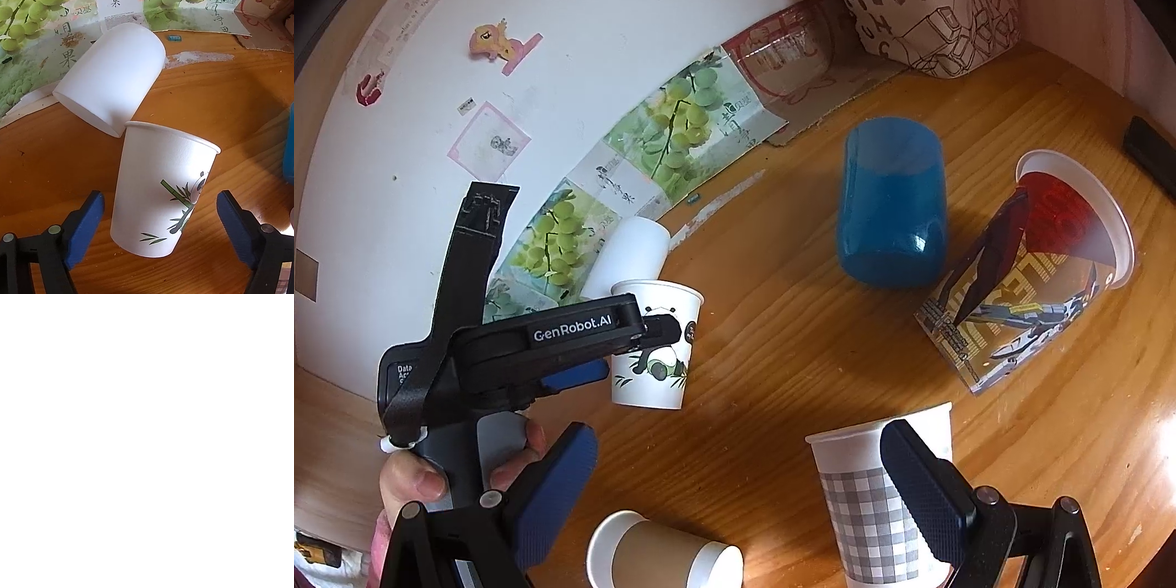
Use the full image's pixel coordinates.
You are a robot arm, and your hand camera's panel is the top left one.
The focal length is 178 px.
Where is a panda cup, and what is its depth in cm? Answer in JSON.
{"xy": [163, 190], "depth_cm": 9.8}
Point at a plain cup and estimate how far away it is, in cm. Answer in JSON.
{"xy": [112, 77], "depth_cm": 11.3}
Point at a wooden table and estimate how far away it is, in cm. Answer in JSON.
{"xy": [231, 92], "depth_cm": 18.9}
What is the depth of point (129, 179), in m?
0.10
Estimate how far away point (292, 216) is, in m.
0.17
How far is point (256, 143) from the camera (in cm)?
18.5
